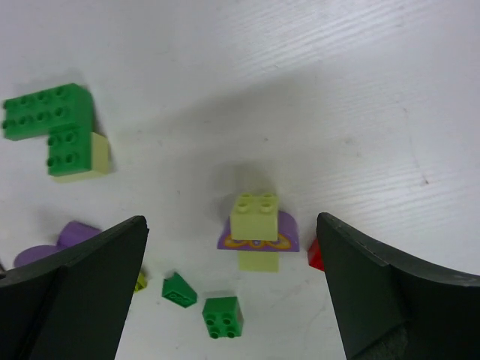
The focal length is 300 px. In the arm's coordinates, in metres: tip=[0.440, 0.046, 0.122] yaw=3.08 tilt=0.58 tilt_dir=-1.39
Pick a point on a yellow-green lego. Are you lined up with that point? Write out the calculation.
Yellow-green lego: pixel (253, 217)
Spot straight below the gripper: (253, 170)
Error right in the image ≈ 0.006 m
Error up in the image ≈ -0.019 m
Image right, in the arm's axes = (cos(yaw), sin(yaw)) = (cos(3.08), sin(3.08)) = (-0.998, 0.062)
Image up, in the arm's axes = (-sin(yaw), cos(yaw)) = (-0.062, -0.998)
Move = error right × image right + error up × image up = 0.006 × (-0.998, 0.062) + (-0.019) × (-0.062, -0.998) = (-0.005, 0.019) m
Goal = tip + move = (0.440, 0.046) + (-0.005, 0.019) = (0.435, 0.065) m
Distance to move = √((-0.005)² + 0.019²) = 0.01965 m
Lined up (within 0.02 m)? 0.01965 < 0.02, so yes
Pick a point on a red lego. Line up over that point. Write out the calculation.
Red lego: pixel (316, 262)
Spot straight below the gripper: (253, 170)
Error right in the image ≈ 0.053 m
Error up in the image ≈ -0.073 m
Image right, in the arm's axes = (cos(yaw), sin(yaw)) = (cos(3.08), sin(3.08)) = (-0.998, 0.062)
Image up, in the arm's axes = (-sin(yaw), cos(yaw)) = (-0.062, -0.998)
Move = error right × image right + error up × image up = 0.053 × (-0.998, 0.062) + (-0.073) × (-0.062, -0.998) = (-0.048, 0.076) m
Goal = tip + move = (0.440, 0.046) + (-0.048, 0.076) = (0.392, 0.122) m
Distance to move = √((-0.048)² + 0.076²) = 0.090 m
Lined up before moving (within 0.02 m)? 0.090 ≥ 0.02, so no
